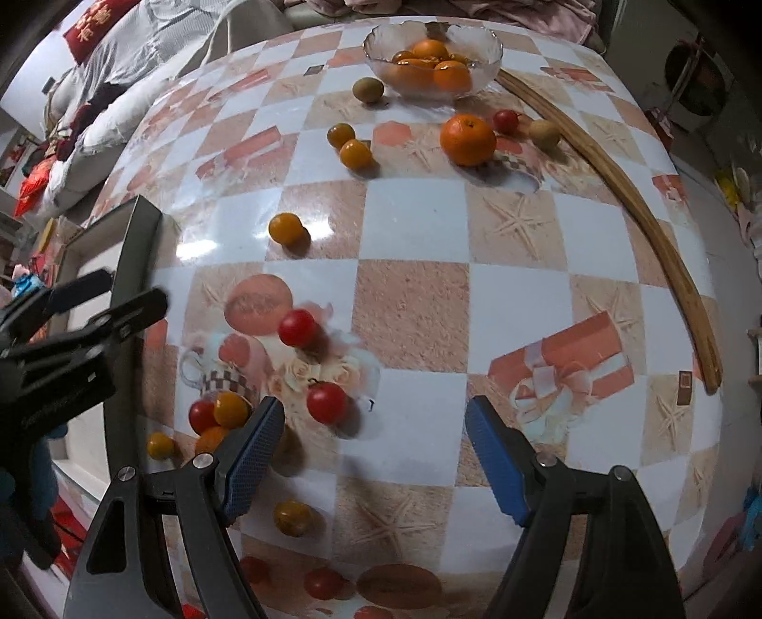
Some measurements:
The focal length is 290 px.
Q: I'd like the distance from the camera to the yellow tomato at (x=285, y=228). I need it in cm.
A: 16.9
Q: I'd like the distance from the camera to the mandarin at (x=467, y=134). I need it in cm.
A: 15.0
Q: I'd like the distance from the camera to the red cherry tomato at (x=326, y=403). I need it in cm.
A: 14.0
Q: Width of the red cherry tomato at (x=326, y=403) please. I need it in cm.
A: 2.1
